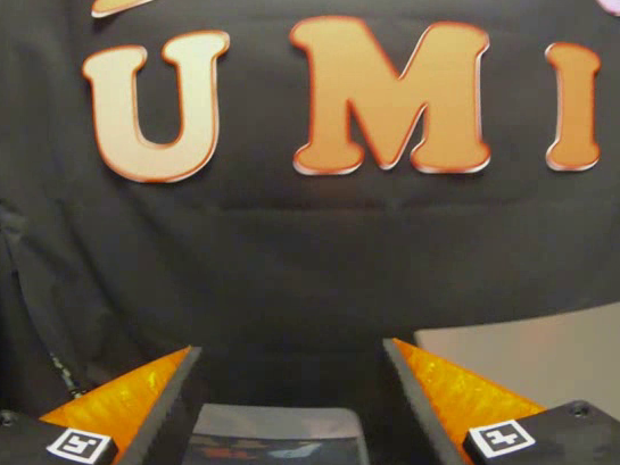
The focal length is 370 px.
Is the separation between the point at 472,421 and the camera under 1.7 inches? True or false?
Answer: false
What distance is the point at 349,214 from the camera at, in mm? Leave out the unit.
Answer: 669
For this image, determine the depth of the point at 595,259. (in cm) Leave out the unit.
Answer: 68.6
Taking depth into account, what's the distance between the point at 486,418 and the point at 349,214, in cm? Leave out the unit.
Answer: 59.4
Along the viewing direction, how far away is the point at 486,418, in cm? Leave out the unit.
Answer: 8.5
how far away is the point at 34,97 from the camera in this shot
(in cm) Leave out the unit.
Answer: 59.8
